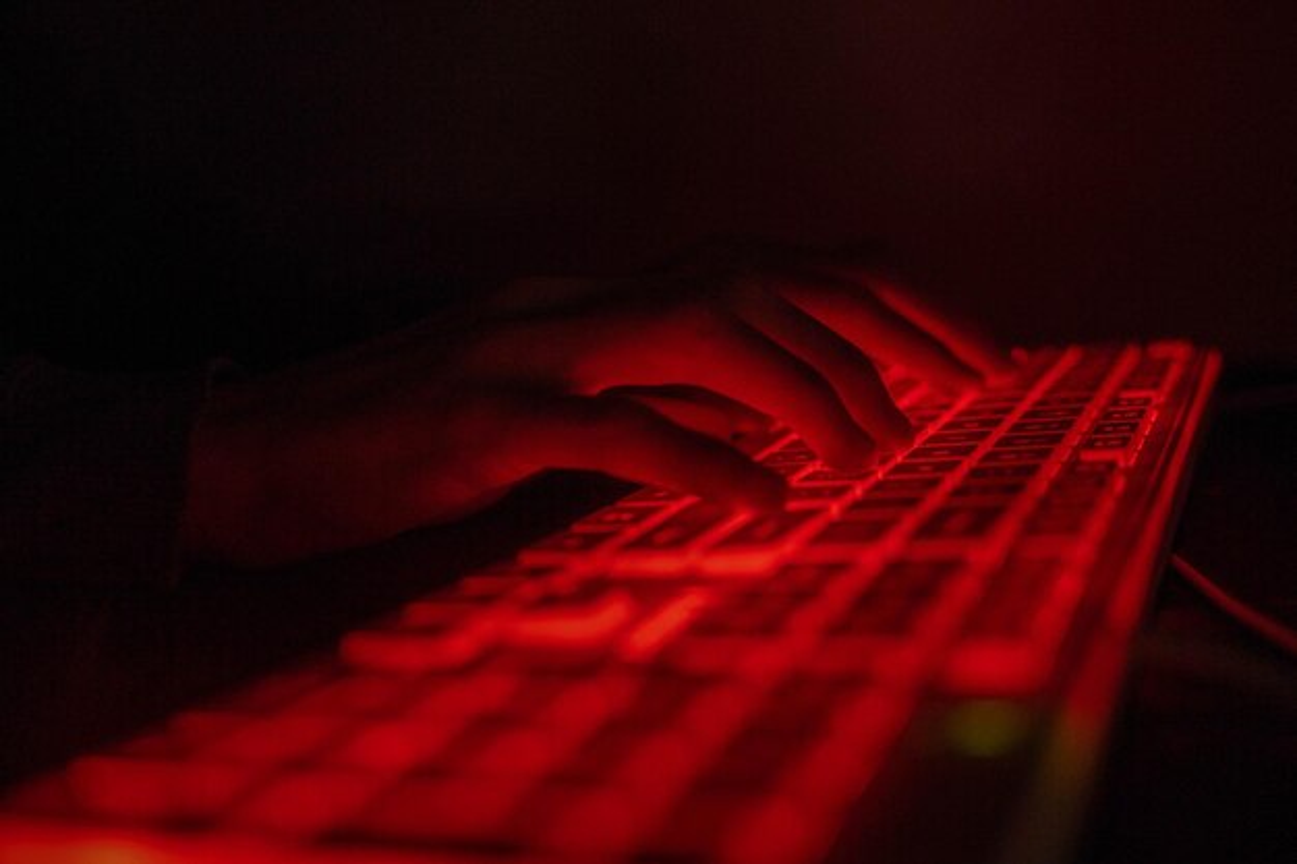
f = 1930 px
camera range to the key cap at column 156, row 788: 20.3 cm
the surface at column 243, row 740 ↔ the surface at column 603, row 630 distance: 4.4 cm
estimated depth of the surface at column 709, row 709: 20.6 cm
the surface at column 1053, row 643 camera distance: 21.0 cm
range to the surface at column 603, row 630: 22.8 cm
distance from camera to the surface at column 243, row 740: 21.0 cm
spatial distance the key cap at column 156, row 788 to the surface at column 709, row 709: 5.9 cm
